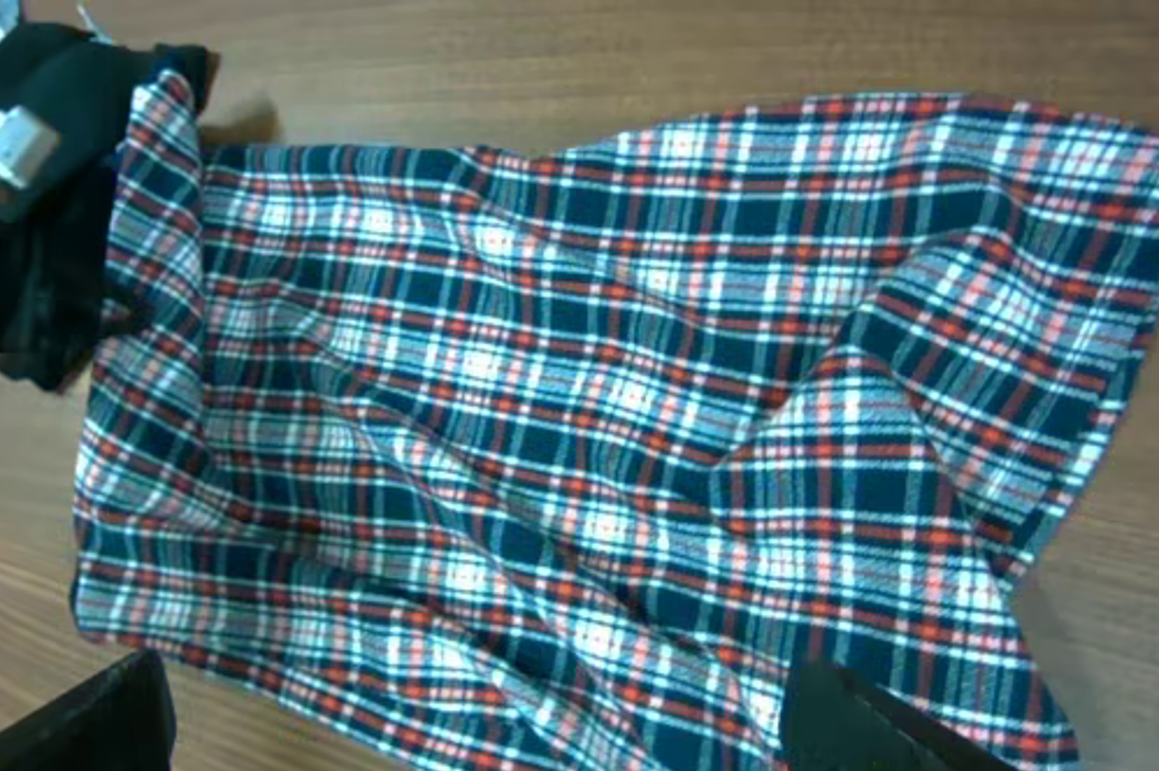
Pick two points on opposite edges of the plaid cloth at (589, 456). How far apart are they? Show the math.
True size ~ 51.2 cm
Edge pixels: (83, 440), (1090, 473)
Size in pixels = sqrt((1090 - 83)**2 + (473 - 440)**2) = 1008 px
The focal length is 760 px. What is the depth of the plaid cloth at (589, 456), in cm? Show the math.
Depth = focal length * true size / size in pixels = 760 * 51.2 / 1008 = 38.6 cm
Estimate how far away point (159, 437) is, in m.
0.450
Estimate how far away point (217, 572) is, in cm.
42.9
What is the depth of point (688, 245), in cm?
39.4
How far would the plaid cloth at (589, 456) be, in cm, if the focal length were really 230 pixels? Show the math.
Depth = focal length * true size / size in pixels = 230 * 51.2 / 1008 = 11.7 cm
